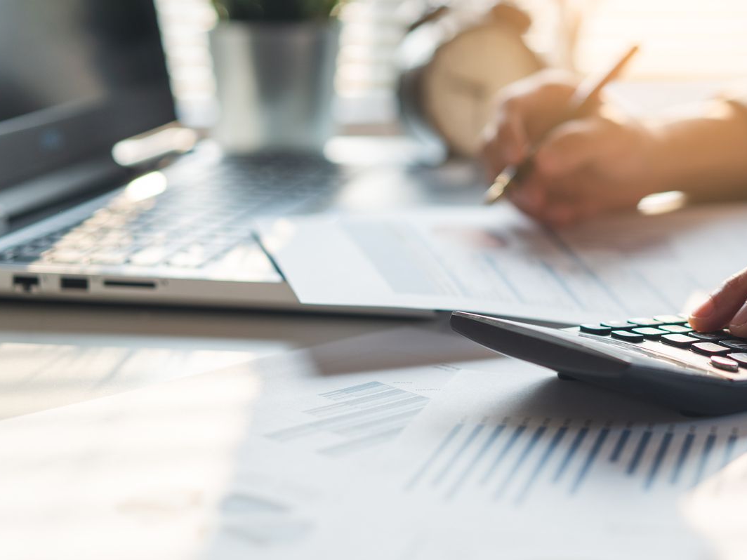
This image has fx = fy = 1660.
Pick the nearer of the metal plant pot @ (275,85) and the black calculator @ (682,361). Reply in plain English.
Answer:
Of the two, the metal plant pot @ (275,85) and the black calculator @ (682,361), the one nearest the camera is the black calculator.
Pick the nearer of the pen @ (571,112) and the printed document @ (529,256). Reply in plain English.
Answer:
Of the two, the pen @ (571,112) and the printed document @ (529,256), the one nearest the camera is the printed document.
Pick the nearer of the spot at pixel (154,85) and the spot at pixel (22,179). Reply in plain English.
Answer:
Of the two, the spot at pixel (154,85) and the spot at pixel (22,179), the one nearest the camera is the spot at pixel (22,179).
